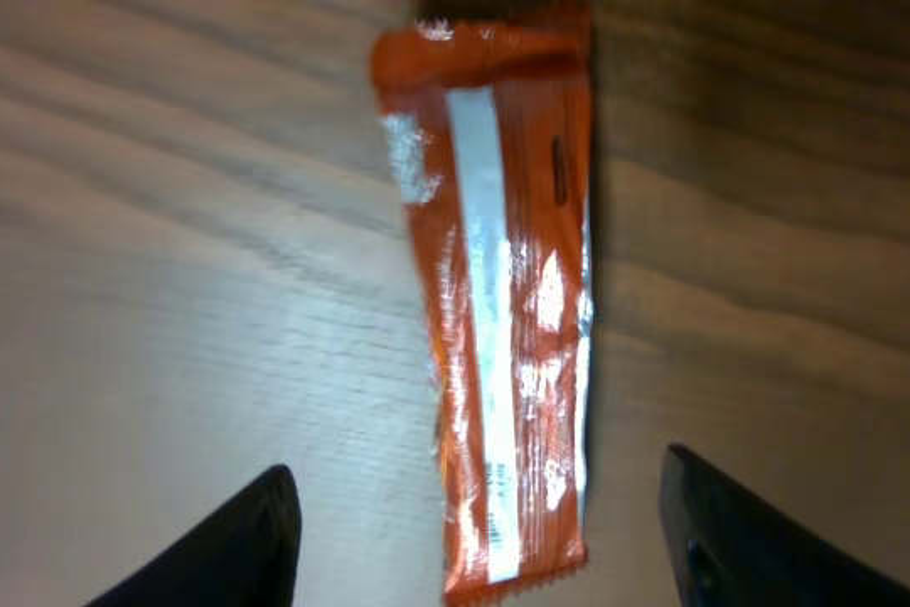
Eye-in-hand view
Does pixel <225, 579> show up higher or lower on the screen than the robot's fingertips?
In the shot, pixel <225, 579> appears lower than the robot's fingertips.

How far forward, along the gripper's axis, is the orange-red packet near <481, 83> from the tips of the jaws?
5.4 centimeters from the fingertips.

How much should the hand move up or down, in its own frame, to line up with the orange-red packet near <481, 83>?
Go 6.5 centimeters up.

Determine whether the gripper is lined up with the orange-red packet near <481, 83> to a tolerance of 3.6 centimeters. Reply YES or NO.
NO.

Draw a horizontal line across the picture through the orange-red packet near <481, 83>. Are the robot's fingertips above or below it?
The robot's fingertips appear below the orange-red packet near <481, 83> in the picture.

